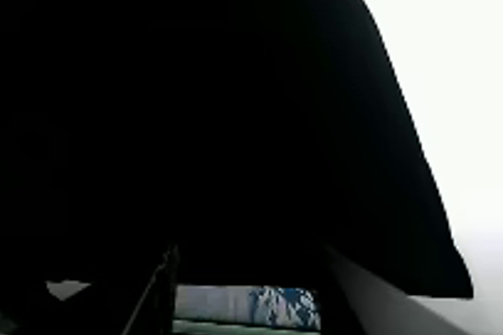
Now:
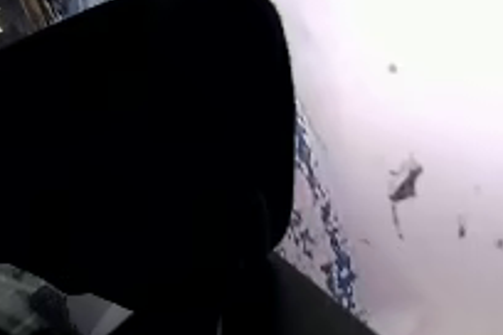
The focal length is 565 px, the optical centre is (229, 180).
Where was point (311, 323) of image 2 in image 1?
on the gripper
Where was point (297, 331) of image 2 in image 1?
on the gripper
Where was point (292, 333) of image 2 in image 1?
on the gripper
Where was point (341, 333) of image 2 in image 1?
on the gripper
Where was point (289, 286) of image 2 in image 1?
on the gripper
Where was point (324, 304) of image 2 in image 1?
on the gripper
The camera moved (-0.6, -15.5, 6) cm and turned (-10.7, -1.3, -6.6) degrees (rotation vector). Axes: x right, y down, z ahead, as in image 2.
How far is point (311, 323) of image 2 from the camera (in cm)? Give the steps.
In image 1: it moves with the camera, so can't triangulate
Depth ~ 11.2 cm
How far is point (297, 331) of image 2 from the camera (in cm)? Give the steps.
In image 1: it moves with the camera, so can't triangulate
Depth ~ 11.0 cm
